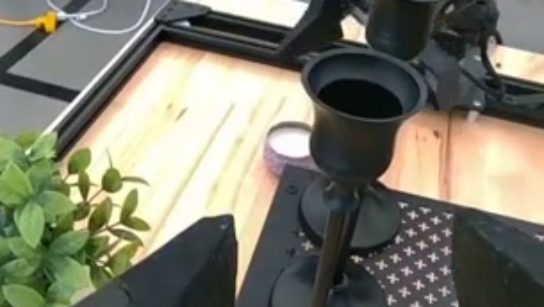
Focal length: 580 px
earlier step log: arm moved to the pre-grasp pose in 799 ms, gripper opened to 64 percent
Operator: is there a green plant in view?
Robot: yes, there's a leafy green plant on the left side.
Operator: Along the viewing direction, how far away is the holders at (359, 132)? In centimetres, please.
Robot: 14
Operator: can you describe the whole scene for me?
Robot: a light wooden table with a black metal frame around it holds some black candle holders, a small round candle and a dark mat with a pattern of little white crosses. there's a leafy green plant on the left, and dark gripper fingers reach in from the bottom. some robot hardware is visible at the top, and a white cable and an orange one lie in the top left corner.
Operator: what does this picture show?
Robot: it's a robot gripper's view of black candle holders on a wooden table, with a small candle and a green plant nearby.
Operator: What is the depth value of the spot at (32, 300)? In centimetres, please.
Robot: 36
Operator: what depth is the spot at (502, 211) at
In centimetres, please.
Robot: 59
Operator: The spot at (502, 211) from the spot at (102, 265), distance? In centimetres, please.
Robot: 41
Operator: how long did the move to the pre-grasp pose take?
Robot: it took 799 ms.
